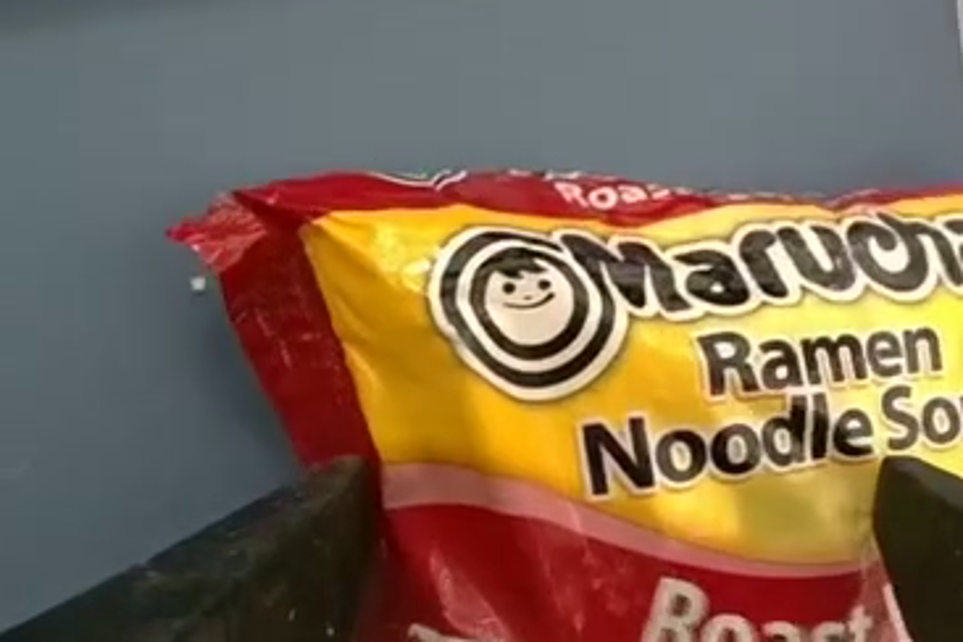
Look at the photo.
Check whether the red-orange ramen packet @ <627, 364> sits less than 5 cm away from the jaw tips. yep
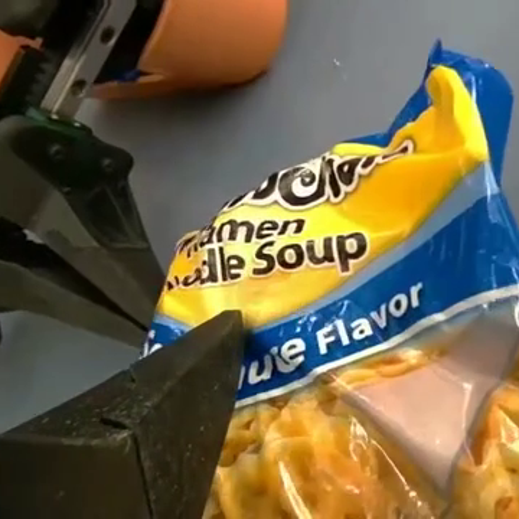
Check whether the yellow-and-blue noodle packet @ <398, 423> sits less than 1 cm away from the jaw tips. nope
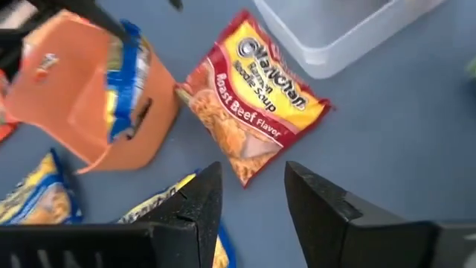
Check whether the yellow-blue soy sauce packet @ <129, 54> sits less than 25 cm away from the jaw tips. yep
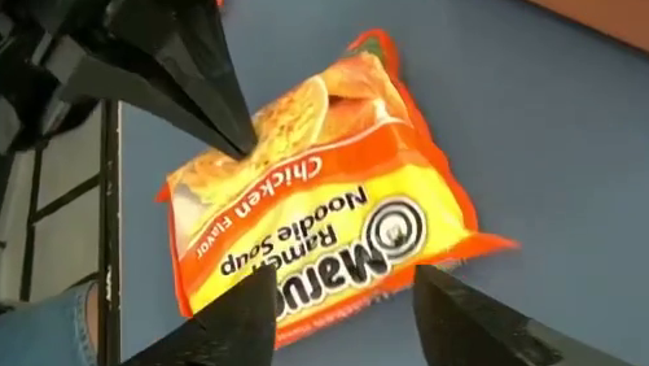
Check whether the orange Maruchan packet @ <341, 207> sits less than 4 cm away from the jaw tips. nope
